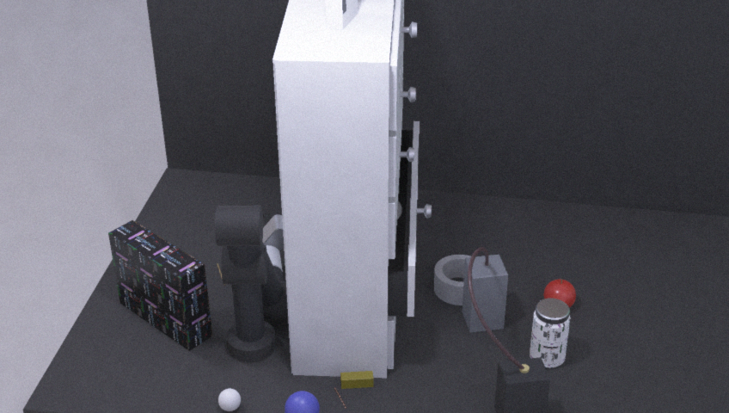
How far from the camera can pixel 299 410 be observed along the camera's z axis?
1882 mm

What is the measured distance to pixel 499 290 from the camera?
2072 mm

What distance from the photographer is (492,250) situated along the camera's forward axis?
2.344 metres

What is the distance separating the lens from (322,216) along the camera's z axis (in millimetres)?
1822

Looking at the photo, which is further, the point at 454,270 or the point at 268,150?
the point at 268,150

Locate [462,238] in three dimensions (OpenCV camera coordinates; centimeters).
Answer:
(21.3, 7.0, 238.1)

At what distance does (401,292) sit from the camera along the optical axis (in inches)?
75.75

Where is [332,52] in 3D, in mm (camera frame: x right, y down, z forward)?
(-50, -239, 1688)

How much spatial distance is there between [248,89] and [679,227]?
1017 mm

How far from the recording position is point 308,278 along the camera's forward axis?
6.227 ft

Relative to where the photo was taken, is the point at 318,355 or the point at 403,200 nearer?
the point at 318,355

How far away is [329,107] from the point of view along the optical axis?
1.705 meters

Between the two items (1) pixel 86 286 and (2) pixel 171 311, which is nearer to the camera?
(2) pixel 171 311

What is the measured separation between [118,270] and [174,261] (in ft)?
0.585

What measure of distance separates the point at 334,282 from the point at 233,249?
0.188m

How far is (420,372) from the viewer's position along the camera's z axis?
203.2 centimetres

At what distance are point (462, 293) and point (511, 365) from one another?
31.4 cm
